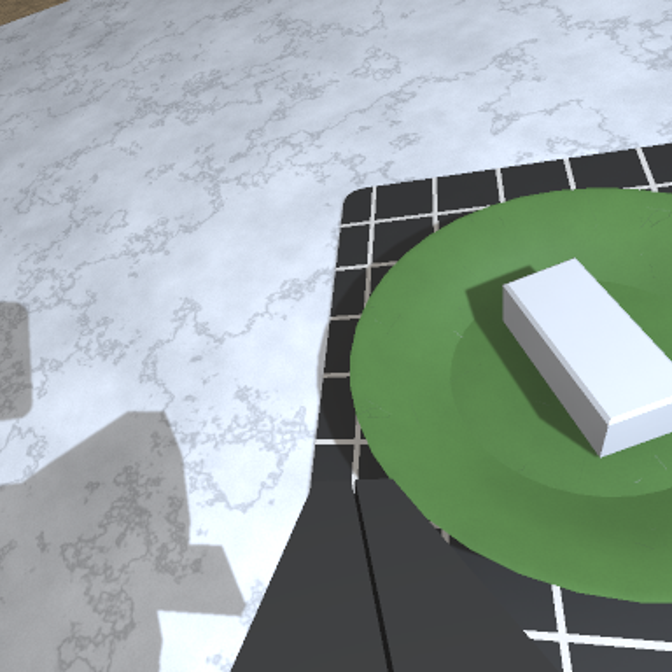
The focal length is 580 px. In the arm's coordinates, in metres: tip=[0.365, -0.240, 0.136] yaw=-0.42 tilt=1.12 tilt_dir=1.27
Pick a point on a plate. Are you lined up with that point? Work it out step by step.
Plate: pixel (510, 424)
Spot straight below the gripper: (421, 655)
Gap right in the picture: about 0.047 m
Gap up in the picture: about 0.074 m
Picture right, in the arm's axes = (cos(yaw), sin(yaw)) = (cos(-0.42), sin(-0.42)) = (0.913, -0.408)
Picture up, in the arm's axes = (-sin(yaw), cos(yaw)) = (0.408, 0.913)
Move = gap right * picture right + gap up * picture up = 0.047 * (0.913, -0.408) + 0.074 * (0.408, 0.913) = (0.073, 0.048) m
New position = tip + move = (0.365, -0.240) + (0.073, 0.048) = (0.438, -0.192) m
Length of the move = sqrt(0.073^2 + 0.048^2) = 0.087 m
Lined up (within 0.02 m)? 0.087 >= 0.02, so no
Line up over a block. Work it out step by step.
Block: pixel (595, 357)
Spot straight below the gripper: (421, 655)
Gap right in the picture: about 0.076 m
Gap up in the picture: about 0.079 m
Picture right, in the arm's axes = (cos(yaw), sin(yaw)) = (cos(-0.42), sin(-0.42)) = (0.913, -0.408)
Picture up, in the arm's axes = (-sin(yaw), cos(yaw)) = (0.408, 0.913)
Move = gap right * picture right + gap up * picture up = 0.076 * (0.913, -0.408) + 0.079 * (0.408, 0.913) = (0.102, 0.041) m
New position = tip + move = (0.365, -0.240) + (0.102, 0.041) = (0.467, -0.199) m
Length of the move = sqrt(0.102^2 + 0.041^2) = 0.110 m
Lined up already (within 0.02 m)? 0.110 >= 0.02, so no
